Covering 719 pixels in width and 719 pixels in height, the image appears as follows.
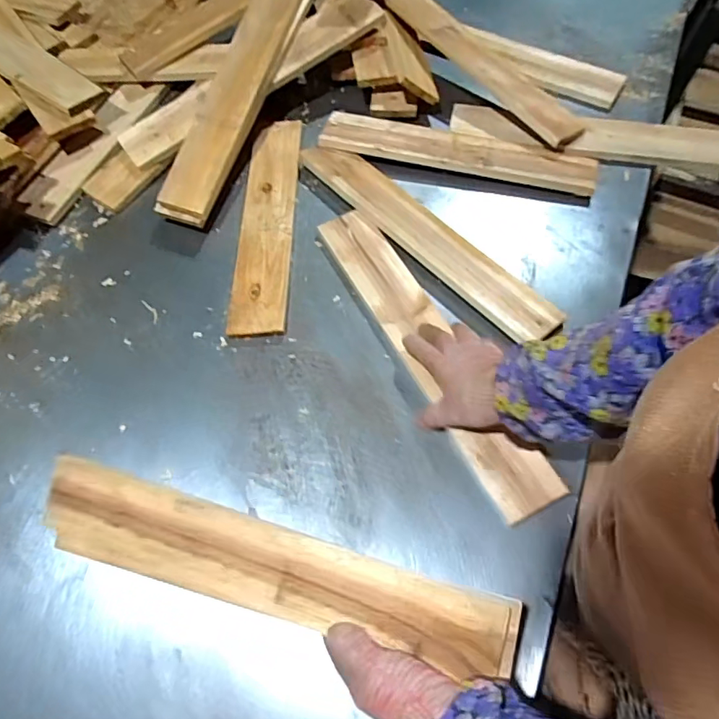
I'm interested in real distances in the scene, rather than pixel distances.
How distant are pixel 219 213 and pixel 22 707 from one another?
2.115 feet

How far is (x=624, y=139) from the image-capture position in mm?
785

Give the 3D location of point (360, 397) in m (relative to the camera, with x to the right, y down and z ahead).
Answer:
(0.001, 0.048, 0.645)

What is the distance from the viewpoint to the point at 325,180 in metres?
0.78

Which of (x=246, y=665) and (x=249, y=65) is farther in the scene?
(x=249, y=65)

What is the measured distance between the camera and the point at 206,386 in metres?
0.66

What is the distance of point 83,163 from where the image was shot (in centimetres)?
80.9

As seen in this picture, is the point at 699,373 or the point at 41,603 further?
the point at 41,603

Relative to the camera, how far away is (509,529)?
0.56m

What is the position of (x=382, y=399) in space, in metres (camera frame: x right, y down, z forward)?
(0.030, 0.051, 0.644)

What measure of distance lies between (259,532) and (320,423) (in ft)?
0.56

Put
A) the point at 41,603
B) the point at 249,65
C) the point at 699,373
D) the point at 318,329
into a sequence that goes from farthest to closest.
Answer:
the point at 249,65 → the point at 318,329 → the point at 41,603 → the point at 699,373

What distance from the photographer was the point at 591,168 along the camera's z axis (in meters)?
0.76

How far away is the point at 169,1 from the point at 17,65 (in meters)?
0.35

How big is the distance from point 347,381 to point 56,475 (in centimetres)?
34.3

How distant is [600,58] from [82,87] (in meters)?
0.88

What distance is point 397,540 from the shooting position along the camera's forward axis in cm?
56.5

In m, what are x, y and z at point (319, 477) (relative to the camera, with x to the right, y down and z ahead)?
(-0.047, 0.141, 0.599)

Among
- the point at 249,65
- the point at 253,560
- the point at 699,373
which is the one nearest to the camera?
the point at 699,373

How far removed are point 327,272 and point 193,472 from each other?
0.33 m

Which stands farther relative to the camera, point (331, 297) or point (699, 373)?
point (331, 297)

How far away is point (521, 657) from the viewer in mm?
506

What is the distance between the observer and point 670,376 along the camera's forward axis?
0.29 m
